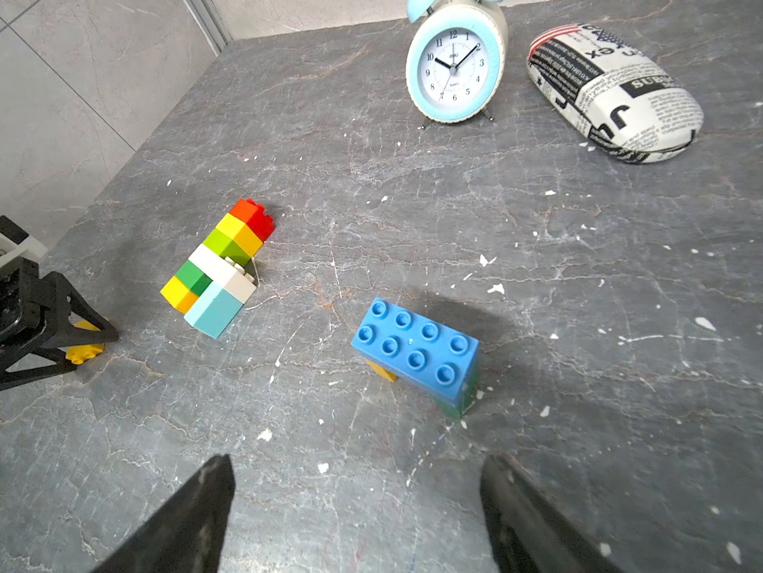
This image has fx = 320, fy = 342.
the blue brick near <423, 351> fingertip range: 8.3 cm
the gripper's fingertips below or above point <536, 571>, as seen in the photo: above
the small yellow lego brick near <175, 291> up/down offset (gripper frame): down by 4.6 cm
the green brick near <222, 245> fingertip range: 25.6 cm
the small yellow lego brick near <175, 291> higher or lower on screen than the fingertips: higher
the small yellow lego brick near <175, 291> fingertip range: 26.2 cm
